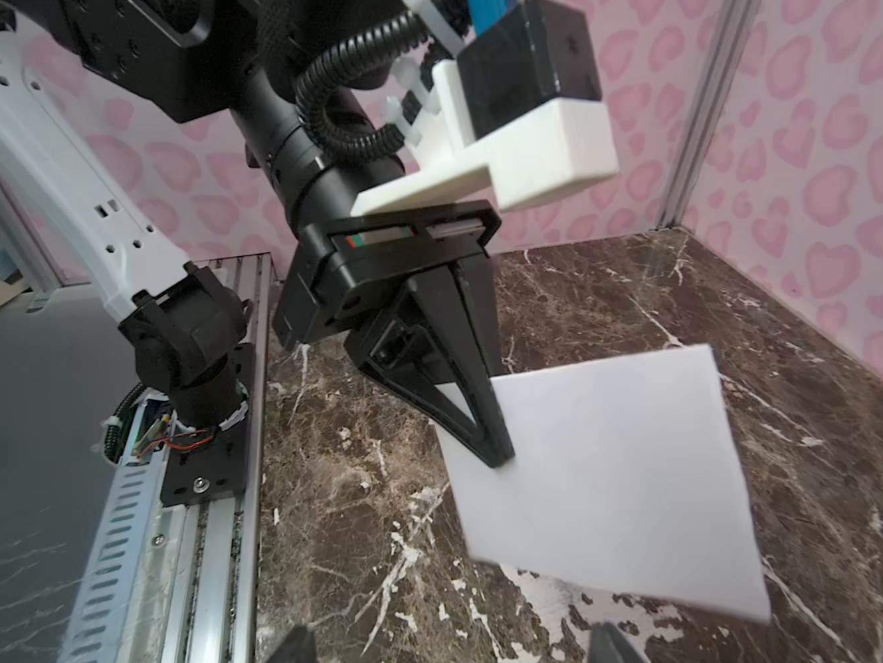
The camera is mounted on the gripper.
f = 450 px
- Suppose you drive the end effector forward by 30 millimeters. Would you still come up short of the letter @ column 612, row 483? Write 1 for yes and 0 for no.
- 1
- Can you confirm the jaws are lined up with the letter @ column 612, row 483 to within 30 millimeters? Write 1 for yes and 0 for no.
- 0
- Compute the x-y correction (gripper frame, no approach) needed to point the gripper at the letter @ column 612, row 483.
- right by 58 millimeters; down by 21 millimeters
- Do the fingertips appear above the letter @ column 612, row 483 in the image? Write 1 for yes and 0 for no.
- 0
